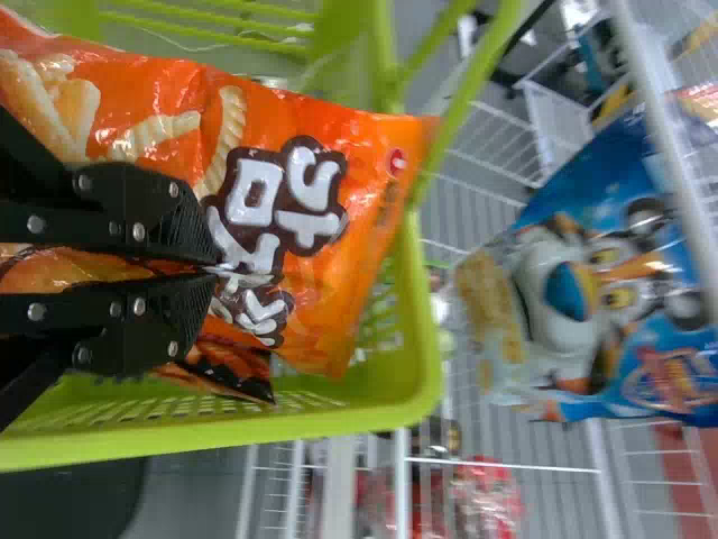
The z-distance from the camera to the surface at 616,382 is 34.8 centimetres.
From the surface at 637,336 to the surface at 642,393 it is 4.4 centimetres.
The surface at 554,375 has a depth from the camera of 38.6 centimetres.
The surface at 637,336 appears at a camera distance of 34.5 centimetres.
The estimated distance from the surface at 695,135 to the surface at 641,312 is 14.9 centimetres.
